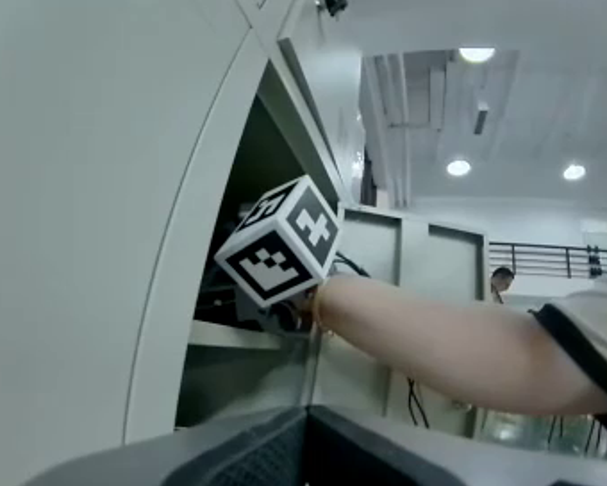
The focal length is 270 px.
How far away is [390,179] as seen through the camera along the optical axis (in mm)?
5318

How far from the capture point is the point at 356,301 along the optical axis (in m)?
0.242

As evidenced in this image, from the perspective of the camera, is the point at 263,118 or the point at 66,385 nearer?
the point at 66,385

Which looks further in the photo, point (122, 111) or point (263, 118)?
point (263, 118)

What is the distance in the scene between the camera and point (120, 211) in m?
0.097

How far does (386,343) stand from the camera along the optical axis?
0.759 ft

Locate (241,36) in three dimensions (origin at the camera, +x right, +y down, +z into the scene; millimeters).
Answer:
(-43, -148, 169)

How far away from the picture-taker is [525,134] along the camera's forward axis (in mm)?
3665

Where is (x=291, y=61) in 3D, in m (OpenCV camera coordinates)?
(-0.011, -0.174, 0.238)

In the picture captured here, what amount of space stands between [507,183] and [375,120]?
10.327 ft

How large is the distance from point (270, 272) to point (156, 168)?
118 mm

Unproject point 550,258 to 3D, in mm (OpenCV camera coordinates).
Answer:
(5041, 166, 4374)

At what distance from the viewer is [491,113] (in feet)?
11.918

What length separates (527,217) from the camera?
472.9cm

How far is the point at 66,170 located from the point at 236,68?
0.133 m

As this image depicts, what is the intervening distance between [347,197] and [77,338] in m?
0.405

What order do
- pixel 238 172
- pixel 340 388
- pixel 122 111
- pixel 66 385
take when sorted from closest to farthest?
pixel 66 385, pixel 122 111, pixel 340 388, pixel 238 172

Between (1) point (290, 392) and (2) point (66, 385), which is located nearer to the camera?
(2) point (66, 385)

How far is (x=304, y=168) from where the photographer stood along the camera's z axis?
0.338 metres

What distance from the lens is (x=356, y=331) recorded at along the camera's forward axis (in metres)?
0.242

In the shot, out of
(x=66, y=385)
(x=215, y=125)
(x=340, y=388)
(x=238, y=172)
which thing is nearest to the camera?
(x=66, y=385)

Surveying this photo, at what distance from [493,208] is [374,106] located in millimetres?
3557

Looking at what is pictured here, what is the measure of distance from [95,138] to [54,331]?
0.071 meters
